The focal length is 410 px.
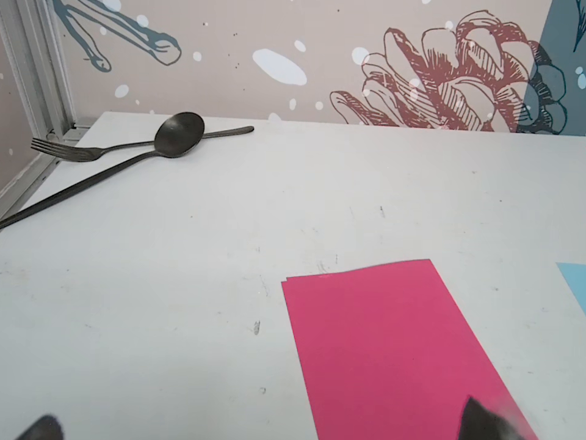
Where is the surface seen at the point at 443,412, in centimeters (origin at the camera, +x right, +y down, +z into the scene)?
(7.5, 9.1, 22.1)

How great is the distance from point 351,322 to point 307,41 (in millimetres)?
309

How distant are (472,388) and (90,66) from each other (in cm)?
47.3

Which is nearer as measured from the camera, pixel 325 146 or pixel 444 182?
pixel 444 182

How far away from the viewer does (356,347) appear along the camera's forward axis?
24.6 centimetres

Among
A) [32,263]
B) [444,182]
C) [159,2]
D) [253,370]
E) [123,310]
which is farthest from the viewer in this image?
[159,2]

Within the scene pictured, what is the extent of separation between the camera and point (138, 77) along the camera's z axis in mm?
464

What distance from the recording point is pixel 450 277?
0.29 metres

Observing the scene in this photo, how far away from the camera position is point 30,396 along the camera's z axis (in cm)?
21.0

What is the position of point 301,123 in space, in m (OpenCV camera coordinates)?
(0.008, -0.102, 0.458)

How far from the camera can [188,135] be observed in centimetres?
39.1

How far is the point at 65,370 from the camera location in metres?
0.22

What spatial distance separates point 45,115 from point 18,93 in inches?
1.36

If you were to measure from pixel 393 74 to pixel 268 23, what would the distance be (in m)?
0.15

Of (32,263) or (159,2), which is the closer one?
(32,263)

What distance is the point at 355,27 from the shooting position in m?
0.44

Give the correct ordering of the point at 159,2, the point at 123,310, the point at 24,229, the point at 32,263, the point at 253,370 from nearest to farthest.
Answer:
the point at 253,370 → the point at 123,310 → the point at 32,263 → the point at 24,229 → the point at 159,2

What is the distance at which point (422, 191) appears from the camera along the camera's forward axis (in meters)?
0.37

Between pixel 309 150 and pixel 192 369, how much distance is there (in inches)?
9.69

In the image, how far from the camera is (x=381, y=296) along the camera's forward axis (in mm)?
275

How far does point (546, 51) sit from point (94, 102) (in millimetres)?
517

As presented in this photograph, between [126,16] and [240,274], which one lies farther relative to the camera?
[126,16]

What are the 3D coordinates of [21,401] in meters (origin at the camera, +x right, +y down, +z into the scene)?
(-0.141, 0.087, 0.208)
